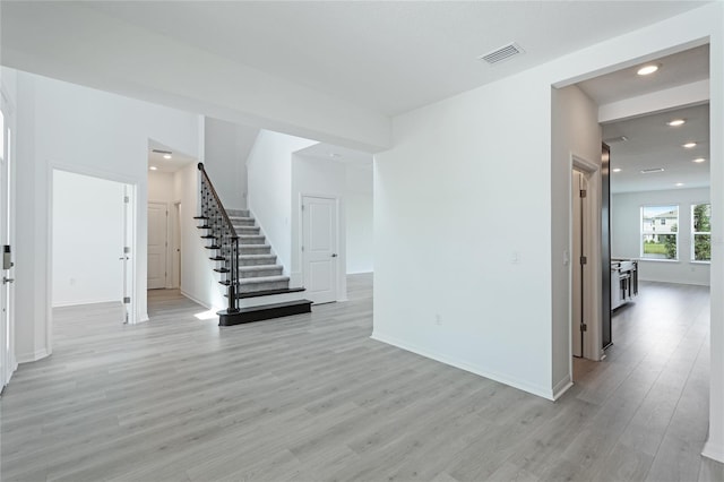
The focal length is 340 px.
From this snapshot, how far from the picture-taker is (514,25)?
7.68ft

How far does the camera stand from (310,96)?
3398 mm

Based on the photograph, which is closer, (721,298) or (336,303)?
(721,298)

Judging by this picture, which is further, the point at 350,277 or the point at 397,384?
the point at 350,277

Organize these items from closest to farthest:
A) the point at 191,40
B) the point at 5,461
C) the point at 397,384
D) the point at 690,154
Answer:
the point at 5,461, the point at 191,40, the point at 397,384, the point at 690,154

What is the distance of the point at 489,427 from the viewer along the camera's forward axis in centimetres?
239

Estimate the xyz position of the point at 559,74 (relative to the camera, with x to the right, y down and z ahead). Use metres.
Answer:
(1.62, -1.37, 2.78)

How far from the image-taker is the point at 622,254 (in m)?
10.9

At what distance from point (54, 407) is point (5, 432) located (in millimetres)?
356

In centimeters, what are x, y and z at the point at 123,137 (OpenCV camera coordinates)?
(-353, -154, 505)

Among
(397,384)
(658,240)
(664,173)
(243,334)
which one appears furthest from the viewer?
(658,240)

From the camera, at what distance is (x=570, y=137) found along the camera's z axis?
3.16 m

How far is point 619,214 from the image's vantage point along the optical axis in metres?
10.9

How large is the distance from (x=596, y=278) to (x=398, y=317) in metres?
2.25

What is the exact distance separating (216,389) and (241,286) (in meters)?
3.10

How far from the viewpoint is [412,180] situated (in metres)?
4.02

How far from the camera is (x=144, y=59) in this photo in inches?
96.0

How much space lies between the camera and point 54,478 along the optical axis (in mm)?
1875

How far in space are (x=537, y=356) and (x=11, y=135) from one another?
5367 millimetres

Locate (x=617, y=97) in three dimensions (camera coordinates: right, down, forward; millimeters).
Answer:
(2641, -1482, 3521)

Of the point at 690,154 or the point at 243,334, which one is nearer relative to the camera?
the point at 243,334

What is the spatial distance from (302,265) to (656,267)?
10.7 metres

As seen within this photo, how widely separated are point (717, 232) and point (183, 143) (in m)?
7.19
